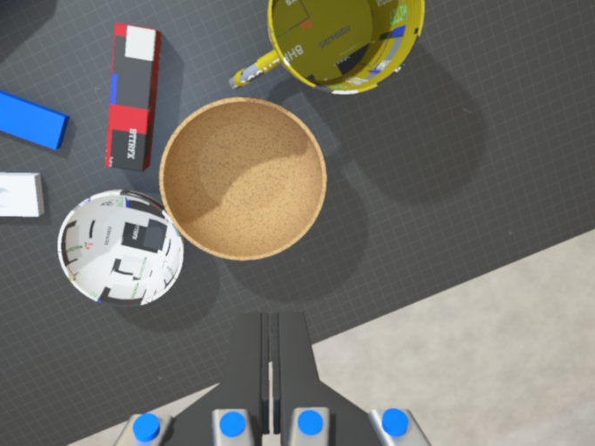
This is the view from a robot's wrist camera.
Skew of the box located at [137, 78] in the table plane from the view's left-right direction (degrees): 80 deg
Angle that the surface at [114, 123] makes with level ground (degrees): 0 deg
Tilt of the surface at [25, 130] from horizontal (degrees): 0 deg
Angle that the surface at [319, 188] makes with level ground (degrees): 83 deg
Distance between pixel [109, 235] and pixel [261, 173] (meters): 0.149 m
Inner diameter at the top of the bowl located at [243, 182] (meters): 0.122 m
